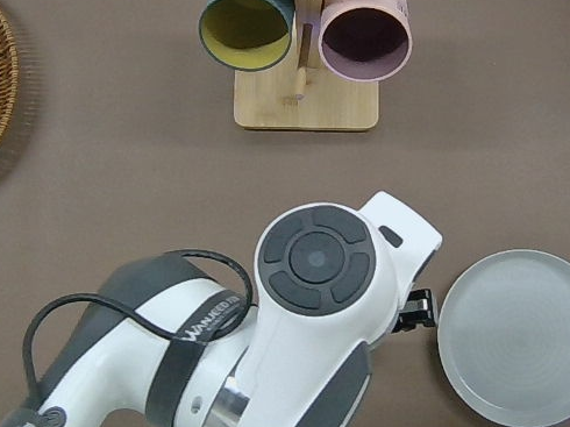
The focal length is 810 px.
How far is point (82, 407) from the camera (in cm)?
46.7
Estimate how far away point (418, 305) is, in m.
0.696
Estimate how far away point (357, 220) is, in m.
0.481
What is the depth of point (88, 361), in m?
0.482
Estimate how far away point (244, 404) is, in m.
0.475
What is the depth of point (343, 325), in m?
0.464
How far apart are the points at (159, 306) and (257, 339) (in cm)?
7.2
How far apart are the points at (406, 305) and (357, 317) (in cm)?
23.7
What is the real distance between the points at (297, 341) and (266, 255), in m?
0.052
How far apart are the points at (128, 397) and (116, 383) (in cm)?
1.5
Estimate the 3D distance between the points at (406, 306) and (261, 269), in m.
0.261
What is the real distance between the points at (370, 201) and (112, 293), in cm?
21.7
